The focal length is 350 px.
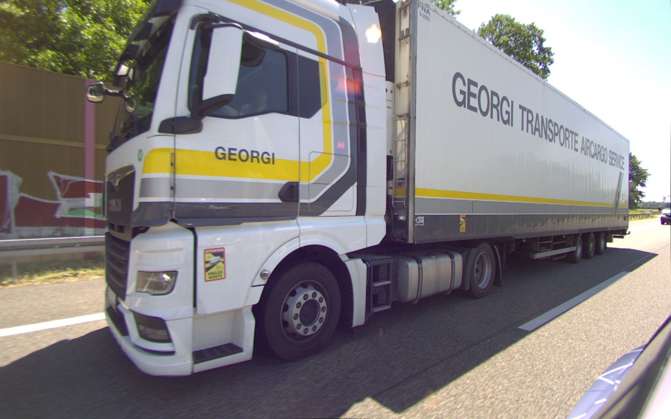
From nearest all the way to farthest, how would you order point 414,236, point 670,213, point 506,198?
point 414,236 → point 506,198 → point 670,213

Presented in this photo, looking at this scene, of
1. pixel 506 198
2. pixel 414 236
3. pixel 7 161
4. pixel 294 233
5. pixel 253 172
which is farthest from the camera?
pixel 7 161

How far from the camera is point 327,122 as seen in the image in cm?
354

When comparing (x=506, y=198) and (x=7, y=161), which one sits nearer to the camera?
(x=506, y=198)

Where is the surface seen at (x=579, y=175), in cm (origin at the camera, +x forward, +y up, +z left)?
(877, 74, -629)

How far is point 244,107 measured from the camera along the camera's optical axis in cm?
299

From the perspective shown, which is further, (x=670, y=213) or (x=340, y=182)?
(x=670, y=213)

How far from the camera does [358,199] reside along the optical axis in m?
3.83

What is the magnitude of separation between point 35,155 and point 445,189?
364 inches

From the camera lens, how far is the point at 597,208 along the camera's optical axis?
986 cm

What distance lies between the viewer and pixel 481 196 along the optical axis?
5407mm

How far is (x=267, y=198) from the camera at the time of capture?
310 cm

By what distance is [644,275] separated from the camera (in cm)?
752

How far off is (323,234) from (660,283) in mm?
7197

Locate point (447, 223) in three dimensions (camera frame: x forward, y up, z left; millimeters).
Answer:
(4784, -236, -1611)

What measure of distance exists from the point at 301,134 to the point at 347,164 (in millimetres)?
647

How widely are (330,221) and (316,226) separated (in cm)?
27

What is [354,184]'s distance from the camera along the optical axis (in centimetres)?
374

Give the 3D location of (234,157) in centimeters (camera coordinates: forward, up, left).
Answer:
(301, 40, 84)

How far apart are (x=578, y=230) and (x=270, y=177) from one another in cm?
885

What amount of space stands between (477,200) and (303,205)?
318cm

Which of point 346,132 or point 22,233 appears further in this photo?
point 22,233

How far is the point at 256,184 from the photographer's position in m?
3.04
